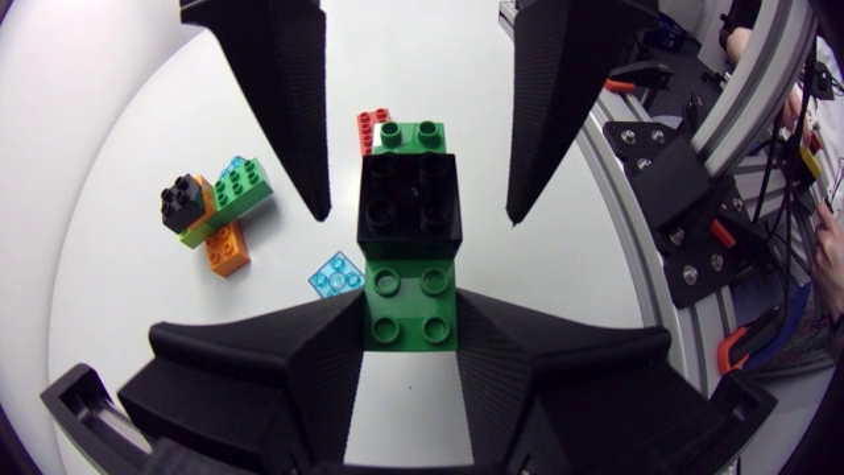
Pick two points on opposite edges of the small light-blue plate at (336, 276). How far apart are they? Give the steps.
True size ≈ 3.0 cm
Edges: (319, 294), (354, 265)
Apparent size = √((354 - 319)² + (294 - 265)²) = 45 px
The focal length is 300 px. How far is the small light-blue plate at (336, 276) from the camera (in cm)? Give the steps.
Depth = focal length × true size / apparent size = 300 × 3.0 / 45 = 20.0 cm
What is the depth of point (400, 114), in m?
0.285
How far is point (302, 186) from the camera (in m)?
0.088
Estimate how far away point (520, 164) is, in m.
0.090
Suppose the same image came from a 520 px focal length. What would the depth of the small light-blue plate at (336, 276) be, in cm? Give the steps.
Depth = focal length × true size / apparent size = 520 × 3.0 / 45 = 34.7 cm
